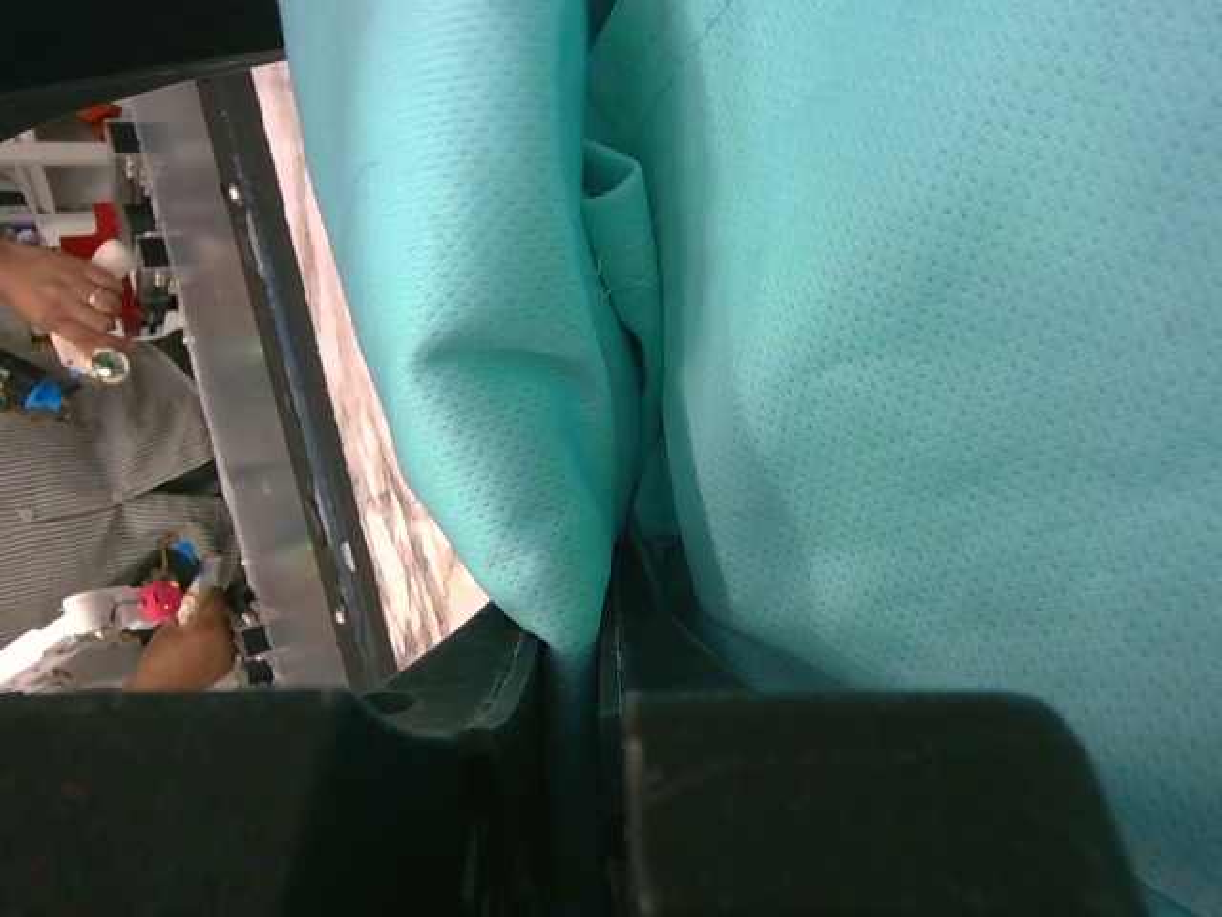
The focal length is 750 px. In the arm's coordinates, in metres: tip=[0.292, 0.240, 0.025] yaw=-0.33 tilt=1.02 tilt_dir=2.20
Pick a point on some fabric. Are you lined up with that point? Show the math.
Fabric: at (936, 218)
Going straight down, the gripper lands at: (639, 542)
Offset right in the image ≈ 0.060 m
Offset up in the image ≈ 0.067 m
Image right, in the arm's axes = (cos(yaw), sin(yaw)) = (cos(-0.33), sin(-0.33)) = (0.946, -0.324)
Image up, in the arm's axes = (-sin(yaw), cos(yaw)) = (0.324, 0.946)
Move = offset right * image right + offset up * image up = 0.060 * (0.946, -0.324) + 0.067 * (0.324, 0.946) = (0.078, 0.044) m
Target = tip + move = (0.292, 0.240) + (0.078, 0.044) = (0.370, 0.284) m
Distance to move = sqrt(0.078^2 + 0.044^2) = 0.090 m
Lined up (within 0.02 m)? 0.090 >= 0.02, so no
